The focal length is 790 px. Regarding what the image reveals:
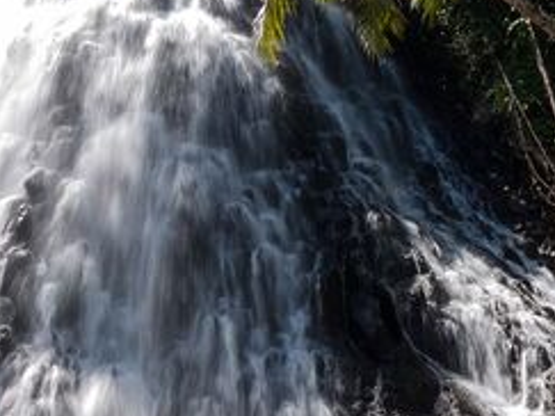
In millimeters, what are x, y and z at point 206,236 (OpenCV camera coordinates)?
(-1250, 471, 13830)

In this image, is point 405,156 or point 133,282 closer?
point 133,282

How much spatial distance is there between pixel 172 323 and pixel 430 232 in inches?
200

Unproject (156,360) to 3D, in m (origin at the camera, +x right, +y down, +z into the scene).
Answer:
(-1.82, 2.23, 11.96)

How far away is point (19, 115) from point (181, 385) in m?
7.44

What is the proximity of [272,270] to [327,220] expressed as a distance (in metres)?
1.63

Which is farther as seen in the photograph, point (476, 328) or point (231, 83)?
point (231, 83)

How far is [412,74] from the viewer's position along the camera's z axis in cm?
2034

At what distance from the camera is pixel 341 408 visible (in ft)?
37.0

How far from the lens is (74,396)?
1090 centimetres

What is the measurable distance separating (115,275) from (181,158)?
2.97 m

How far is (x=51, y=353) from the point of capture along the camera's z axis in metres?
11.6

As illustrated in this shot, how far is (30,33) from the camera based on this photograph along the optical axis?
17849 millimetres

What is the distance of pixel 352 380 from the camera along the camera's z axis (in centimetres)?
1168

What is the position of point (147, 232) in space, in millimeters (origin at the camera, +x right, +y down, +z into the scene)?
(-2282, 395, 13763)

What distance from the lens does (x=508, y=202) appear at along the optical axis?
16865 millimetres

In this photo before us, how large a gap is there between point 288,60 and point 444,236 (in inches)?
224

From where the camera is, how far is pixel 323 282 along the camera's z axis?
1317cm

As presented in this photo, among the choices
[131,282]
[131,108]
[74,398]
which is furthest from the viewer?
[131,108]

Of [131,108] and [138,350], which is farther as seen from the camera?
[131,108]

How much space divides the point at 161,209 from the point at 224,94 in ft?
11.2

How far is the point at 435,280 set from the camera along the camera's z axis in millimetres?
13054

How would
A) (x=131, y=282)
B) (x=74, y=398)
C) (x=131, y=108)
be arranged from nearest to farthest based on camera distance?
(x=74, y=398) < (x=131, y=282) < (x=131, y=108)
